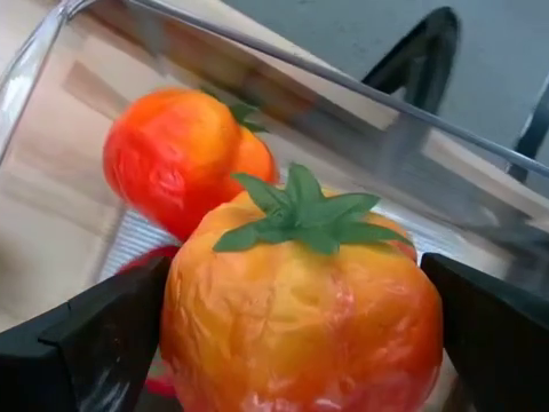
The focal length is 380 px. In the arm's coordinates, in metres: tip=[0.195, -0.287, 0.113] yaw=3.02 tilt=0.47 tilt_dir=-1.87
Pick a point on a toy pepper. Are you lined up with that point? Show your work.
Toy pepper: pixel (300, 300)
Spot straight below the gripper: (298, 272)
Error right in the image ≈ -0.005 m
Error up in the image ≈ -0.004 m
Image right, in the arm's axes = (cos(yaw), sin(yaw)) = (cos(3.02), sin(3.02)) = (-0.993, 0.121)
Image up, in the arm's axes = (-sin(yaw), cos(yaw)) = (-0.121, -0.993)
Move = error right × image right + error up × image up = -0.005 × (-0.993, 0.121) + (-0.004) × (-0.121, -0.993) = (0.005, 0.003) m
Goal = tip + move = (0.195, -0.287) + (0.005, 0.003) = (0.200, -0.284) m
Length of the move = √(0.005² + 0.003²) = 0.006 m
Lined up (within 0.02 m)? 0.006 < 0.02, so yes
